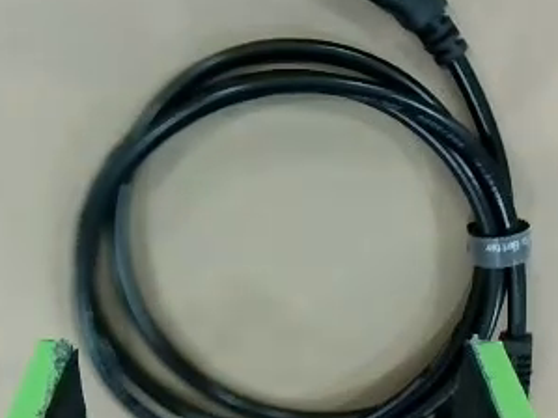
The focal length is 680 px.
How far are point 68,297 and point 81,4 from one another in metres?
0.102

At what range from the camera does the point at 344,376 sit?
0.245 metres

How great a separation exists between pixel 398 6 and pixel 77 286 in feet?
0.453

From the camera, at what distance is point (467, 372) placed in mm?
142

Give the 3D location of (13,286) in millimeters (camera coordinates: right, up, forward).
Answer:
(-95, -28, 231)

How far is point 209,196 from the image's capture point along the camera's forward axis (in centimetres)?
22.4

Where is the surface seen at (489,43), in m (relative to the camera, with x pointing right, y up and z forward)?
(0.070, 0.054, 0.212)

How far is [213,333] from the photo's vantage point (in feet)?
0.782

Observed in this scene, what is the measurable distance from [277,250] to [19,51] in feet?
0.360

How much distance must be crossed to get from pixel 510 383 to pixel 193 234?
0.421 feet

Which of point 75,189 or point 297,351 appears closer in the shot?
point 75,189

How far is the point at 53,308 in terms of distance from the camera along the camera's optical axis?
0.234 metres

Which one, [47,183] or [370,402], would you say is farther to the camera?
[370,402]

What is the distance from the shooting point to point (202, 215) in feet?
0.740

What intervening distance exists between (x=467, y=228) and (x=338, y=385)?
7.5cm

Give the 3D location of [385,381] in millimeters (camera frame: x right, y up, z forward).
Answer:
(40, -65, 247)

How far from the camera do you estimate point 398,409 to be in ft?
0.782

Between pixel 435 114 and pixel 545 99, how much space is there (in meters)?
0.045

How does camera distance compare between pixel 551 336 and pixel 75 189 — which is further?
pixel 551 336

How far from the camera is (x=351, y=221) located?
0.228m

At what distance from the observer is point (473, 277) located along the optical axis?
0.759 ft
